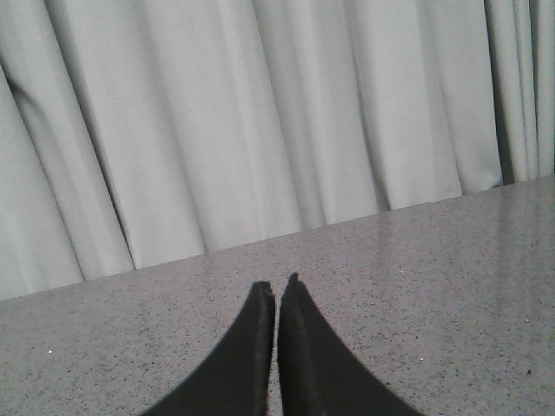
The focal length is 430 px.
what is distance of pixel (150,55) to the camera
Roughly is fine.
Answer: 60cm, roughly.
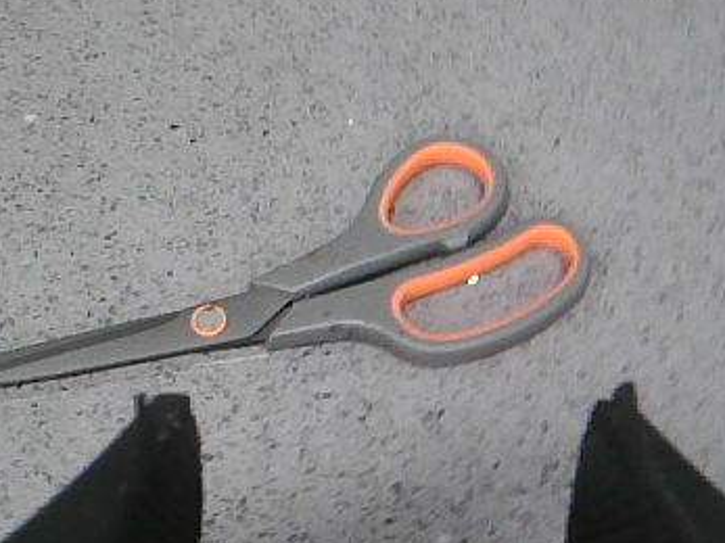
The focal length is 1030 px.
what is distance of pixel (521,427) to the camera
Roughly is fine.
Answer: 31cm, roughly.
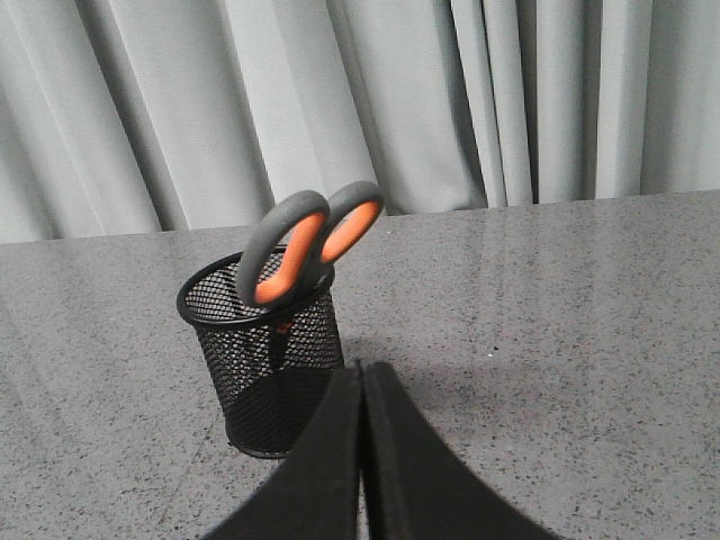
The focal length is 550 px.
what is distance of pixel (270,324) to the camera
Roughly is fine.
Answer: 28cm, roughly.
